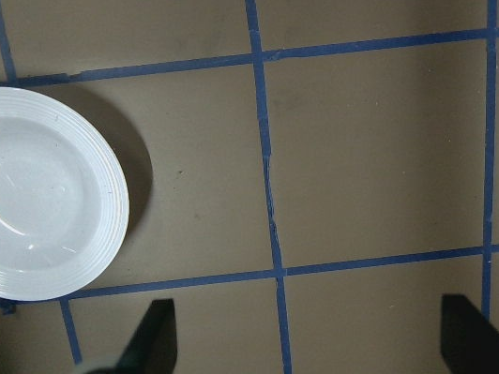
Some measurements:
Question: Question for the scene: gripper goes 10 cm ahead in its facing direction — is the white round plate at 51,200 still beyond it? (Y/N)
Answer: Y

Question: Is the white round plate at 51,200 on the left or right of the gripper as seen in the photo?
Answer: left

